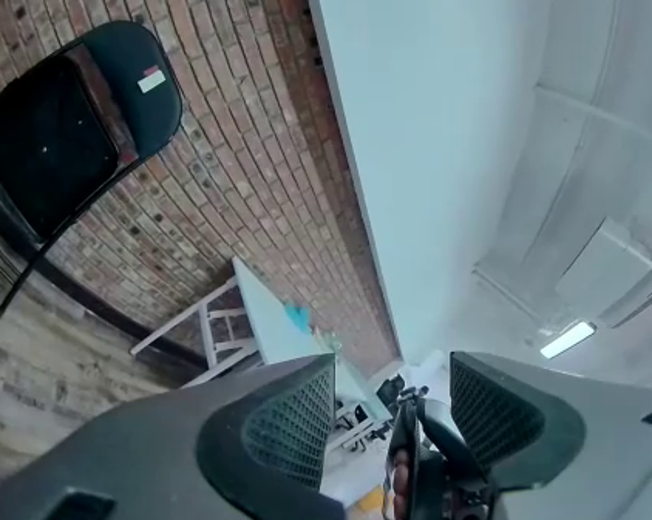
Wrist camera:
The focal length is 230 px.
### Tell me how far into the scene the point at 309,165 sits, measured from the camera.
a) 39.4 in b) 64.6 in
a)

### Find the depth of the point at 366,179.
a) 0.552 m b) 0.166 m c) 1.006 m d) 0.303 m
c)

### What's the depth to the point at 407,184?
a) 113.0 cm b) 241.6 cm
a)

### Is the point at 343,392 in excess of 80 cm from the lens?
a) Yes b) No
a)

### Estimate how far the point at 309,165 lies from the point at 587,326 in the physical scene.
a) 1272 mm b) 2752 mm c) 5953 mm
b)

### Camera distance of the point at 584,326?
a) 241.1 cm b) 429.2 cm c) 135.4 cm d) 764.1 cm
c)

